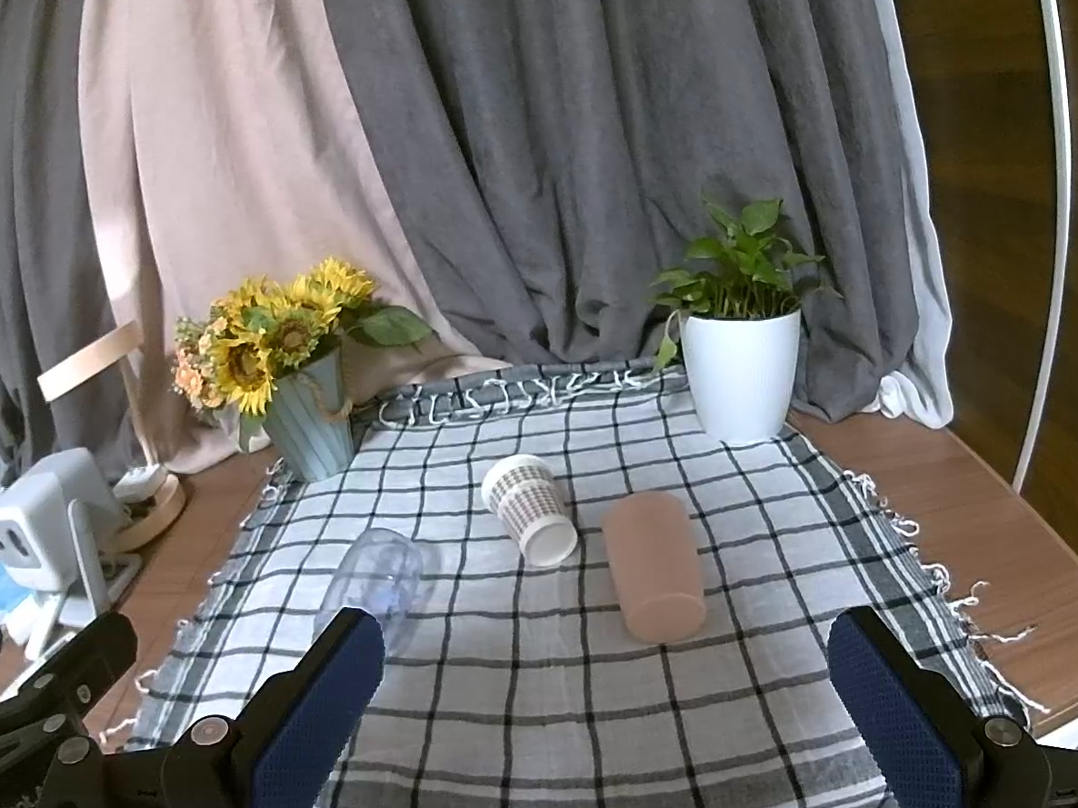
What camera-frame translation would place the sunflower pot @ [305, 422] exactly where the cloth @ [543, 753] is (left/right, up/down, forward/back)?
a) left: 13.3 in; up: 9.4 in; back: 12.1 in b) left: 13.3 in; down: 9.4 in; back: 12.1 in c) right: 13.3 in; down: 9.4 in; back: 12.1 in d) right: 13.3 in; up: 9.4 in; back: 12.1 in
c
In relation to the paper cup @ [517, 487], is the sunflower pot @ [305, 422] right or left in the image?
a) right b) left
b
Using the wrist camera's axes, express the position of the white plant pot @ [740, 364] relative to the paper cup @ [517, 487] as left/right, up/down and forward/back distances.
a) left: 8.9 in; down: 5.0 in; forward: 3.1 in b) right: 8.9 in; down: 5.0 in; forward: 3.1 in c) right: 8.9 in; up: 5.0 in; forward: 3.1 in d) left: 8.9 in; up: 5.0 in; forward: 3.1 in
c
In the robot's view, is the paper cup wider than 1 in?
a) Yes b) No
a
Is the white plant pot @ [740, 364] narrow enough to fit between gripper fingers that open to 8 in?
a) Yes b) No
a
